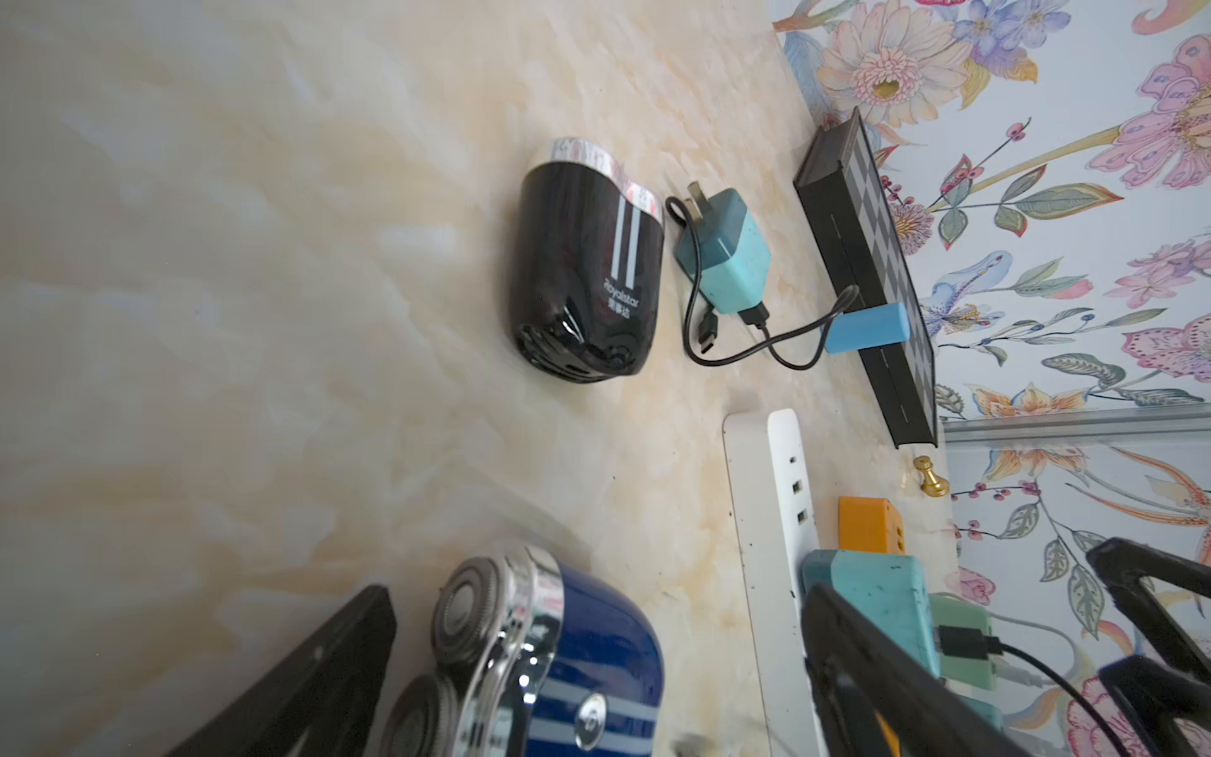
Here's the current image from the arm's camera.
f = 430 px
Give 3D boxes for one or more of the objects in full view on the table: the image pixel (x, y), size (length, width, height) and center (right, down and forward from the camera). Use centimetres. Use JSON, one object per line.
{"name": "black electric shaver", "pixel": [585, 284], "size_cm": [6.5, 4.4, 3.4], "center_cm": [-1.0, -3.2, 13.8]}

